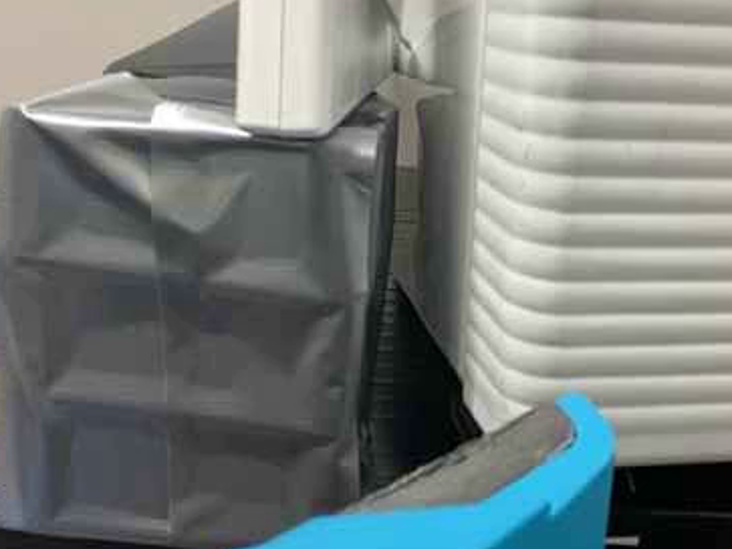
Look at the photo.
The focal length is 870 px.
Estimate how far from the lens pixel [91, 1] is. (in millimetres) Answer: About 711 millimetres from the camera.
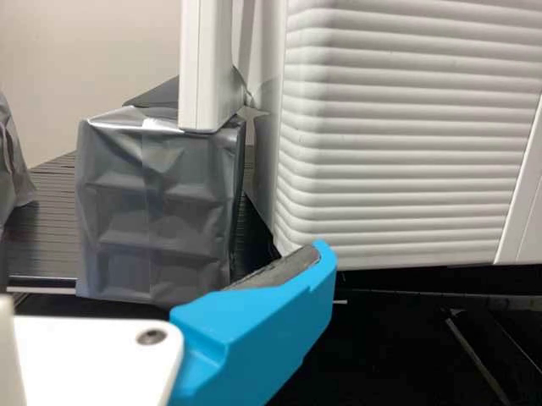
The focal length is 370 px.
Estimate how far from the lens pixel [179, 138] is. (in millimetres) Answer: About 195 millimetres from the camera.
